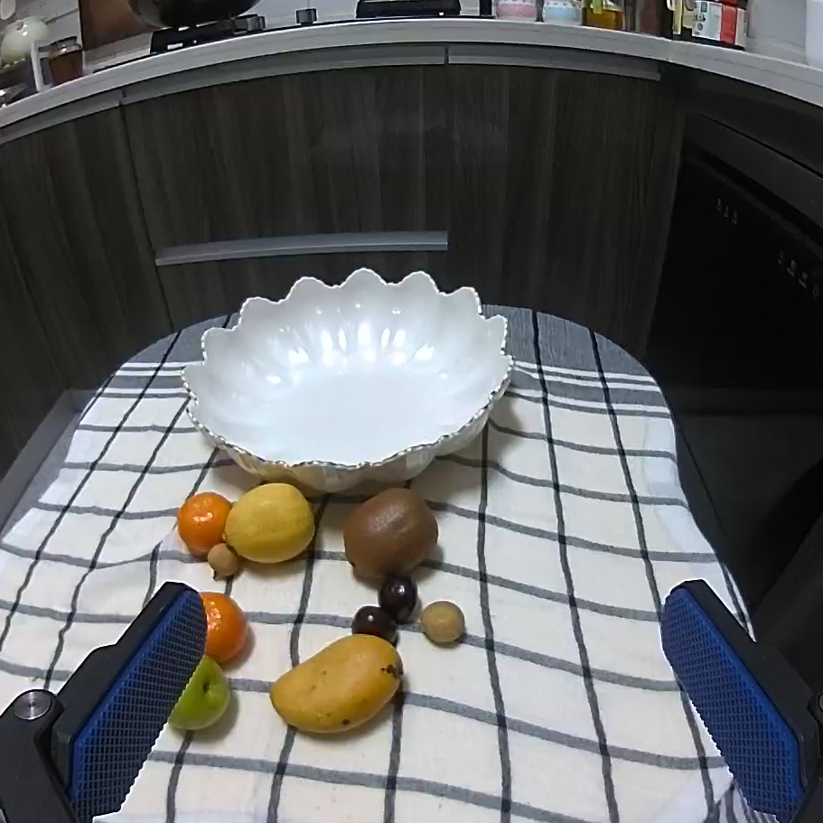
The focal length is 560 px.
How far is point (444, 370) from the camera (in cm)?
53.1
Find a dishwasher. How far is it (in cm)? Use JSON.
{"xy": [787, 308], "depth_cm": 54.4}
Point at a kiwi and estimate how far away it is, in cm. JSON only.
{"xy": [391, 531], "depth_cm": 34.8}
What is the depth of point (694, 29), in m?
0.729
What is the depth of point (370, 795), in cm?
25.2
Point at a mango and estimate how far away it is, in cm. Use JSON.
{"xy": [337, 683], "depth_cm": 27.3}
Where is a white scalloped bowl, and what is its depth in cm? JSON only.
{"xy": [349, 385], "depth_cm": 52.8}
